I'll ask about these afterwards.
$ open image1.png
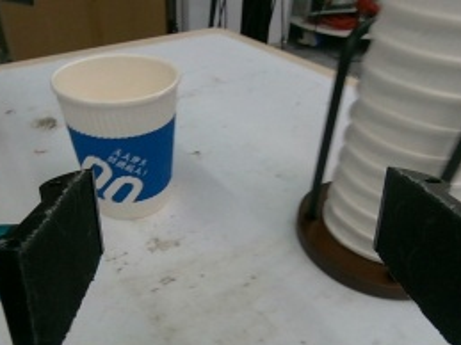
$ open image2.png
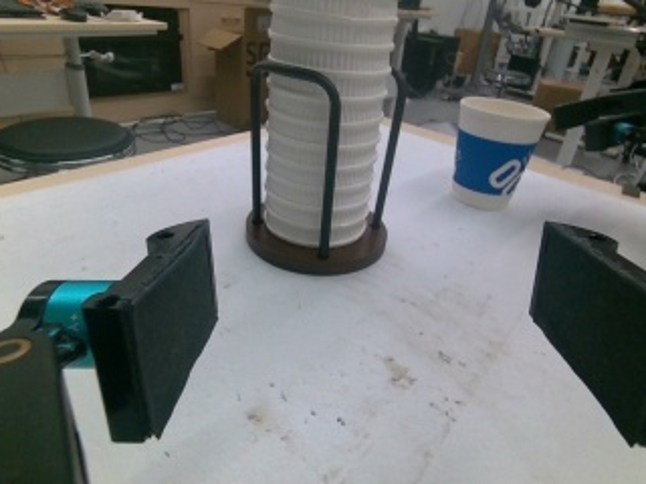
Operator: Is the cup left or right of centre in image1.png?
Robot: Left
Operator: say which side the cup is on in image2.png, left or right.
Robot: Right
